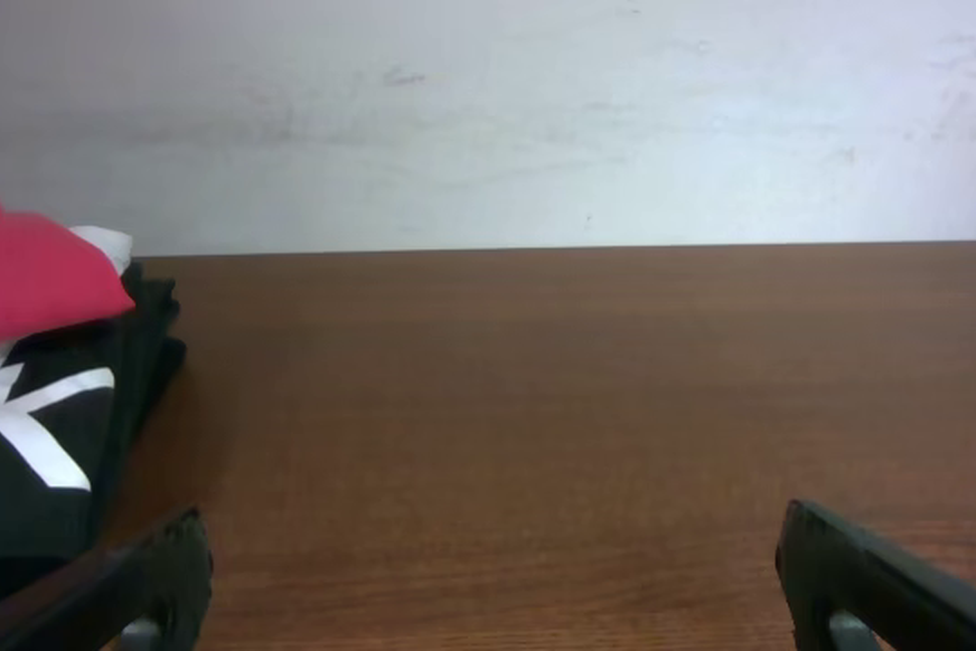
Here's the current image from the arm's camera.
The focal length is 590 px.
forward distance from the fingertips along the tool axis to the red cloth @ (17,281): 19 centimetres
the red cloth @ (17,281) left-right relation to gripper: Left
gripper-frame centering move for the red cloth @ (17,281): Left 24 centimetres, down 3 centimetres
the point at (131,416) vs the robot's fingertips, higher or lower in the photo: Higher
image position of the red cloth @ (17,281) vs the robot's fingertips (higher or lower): Higher
